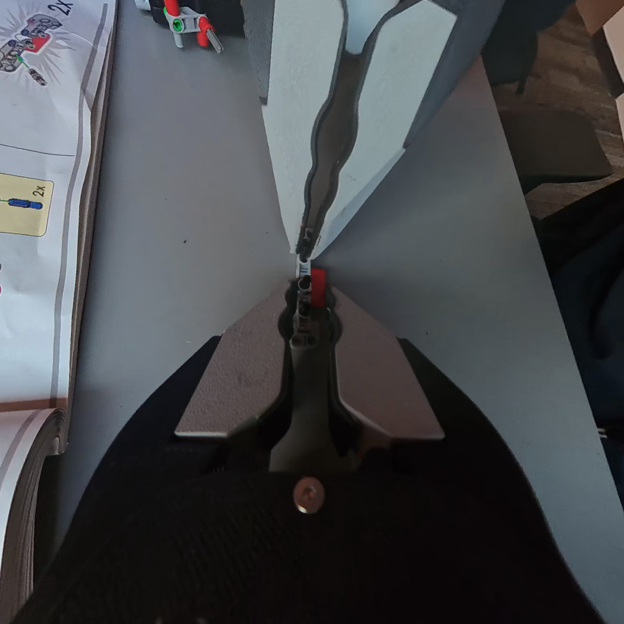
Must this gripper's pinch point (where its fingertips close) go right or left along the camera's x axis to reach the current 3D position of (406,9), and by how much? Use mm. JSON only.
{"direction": "right", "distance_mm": 33}

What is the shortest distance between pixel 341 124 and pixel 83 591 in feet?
0.803

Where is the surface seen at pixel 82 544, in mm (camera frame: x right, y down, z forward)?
(-41, 41, 47)

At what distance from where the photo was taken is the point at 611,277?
22.5 cm

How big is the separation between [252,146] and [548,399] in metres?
0.264

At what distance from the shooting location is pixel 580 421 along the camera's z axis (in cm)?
18.4

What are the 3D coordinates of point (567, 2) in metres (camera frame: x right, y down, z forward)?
(0.184, -0.223, 0.189)

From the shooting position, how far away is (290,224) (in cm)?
13.2

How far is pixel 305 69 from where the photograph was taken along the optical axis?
3.88 inches

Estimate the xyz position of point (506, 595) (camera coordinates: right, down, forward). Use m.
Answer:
(0.029, 0.042, 0.039)

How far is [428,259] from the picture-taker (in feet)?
0.608

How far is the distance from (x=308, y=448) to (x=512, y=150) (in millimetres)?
358

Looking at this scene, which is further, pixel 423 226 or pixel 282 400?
pixel 423 226

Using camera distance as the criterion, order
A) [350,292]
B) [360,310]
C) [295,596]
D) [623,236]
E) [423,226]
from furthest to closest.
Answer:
[623,236] > [423,226] > [350,292] > [360,310] > [295,596]

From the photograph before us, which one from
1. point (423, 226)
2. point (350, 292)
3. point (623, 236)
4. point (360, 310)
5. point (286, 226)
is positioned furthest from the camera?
point (623, 236)

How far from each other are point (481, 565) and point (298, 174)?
0.130 meters

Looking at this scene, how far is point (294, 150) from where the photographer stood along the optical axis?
11.2cm

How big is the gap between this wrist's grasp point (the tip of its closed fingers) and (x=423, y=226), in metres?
0.102

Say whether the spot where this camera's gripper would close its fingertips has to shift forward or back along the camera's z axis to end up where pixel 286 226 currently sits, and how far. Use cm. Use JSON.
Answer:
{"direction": "back", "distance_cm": 1.8}

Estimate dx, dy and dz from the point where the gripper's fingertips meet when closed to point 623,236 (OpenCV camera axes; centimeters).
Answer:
(28.3, -5.3, 8.5)

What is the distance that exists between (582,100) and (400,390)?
8.914ft

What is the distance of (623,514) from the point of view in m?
0.174

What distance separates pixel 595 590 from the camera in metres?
0.155

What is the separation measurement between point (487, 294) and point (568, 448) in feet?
0.374

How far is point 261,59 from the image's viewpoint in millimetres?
97

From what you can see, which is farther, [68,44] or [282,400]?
[68,44]

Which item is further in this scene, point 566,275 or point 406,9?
point 566,275
